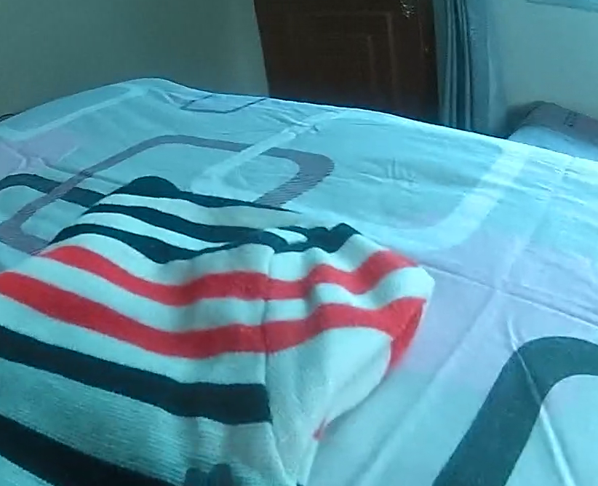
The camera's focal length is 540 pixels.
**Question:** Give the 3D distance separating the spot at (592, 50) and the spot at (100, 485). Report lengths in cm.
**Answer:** 191 centimeters

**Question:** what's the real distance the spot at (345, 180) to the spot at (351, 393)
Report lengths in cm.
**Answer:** 26 centimeters

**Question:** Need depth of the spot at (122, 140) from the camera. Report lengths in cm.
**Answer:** 63 centimeters

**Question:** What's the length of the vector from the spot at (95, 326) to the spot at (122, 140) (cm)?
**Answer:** 46 centimeters

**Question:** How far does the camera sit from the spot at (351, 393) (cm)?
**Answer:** 21 centimeters

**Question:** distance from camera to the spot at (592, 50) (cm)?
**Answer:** 155 centimeters

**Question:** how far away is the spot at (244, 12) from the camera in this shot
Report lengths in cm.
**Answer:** 228 centimeters

